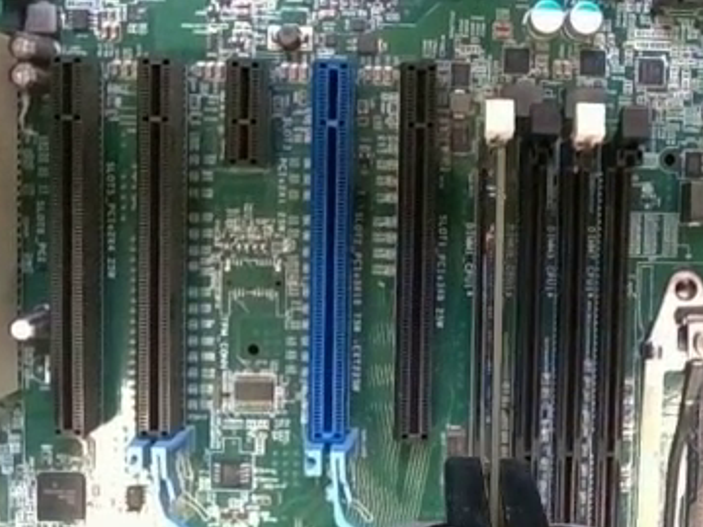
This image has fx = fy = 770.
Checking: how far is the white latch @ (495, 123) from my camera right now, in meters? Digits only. 0.169
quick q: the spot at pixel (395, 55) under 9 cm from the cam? no
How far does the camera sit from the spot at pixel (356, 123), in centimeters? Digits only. 18.9
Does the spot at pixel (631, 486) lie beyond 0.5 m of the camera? no
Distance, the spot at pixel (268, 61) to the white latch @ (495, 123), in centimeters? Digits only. 5.9
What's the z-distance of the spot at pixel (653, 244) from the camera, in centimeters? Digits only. 18.5
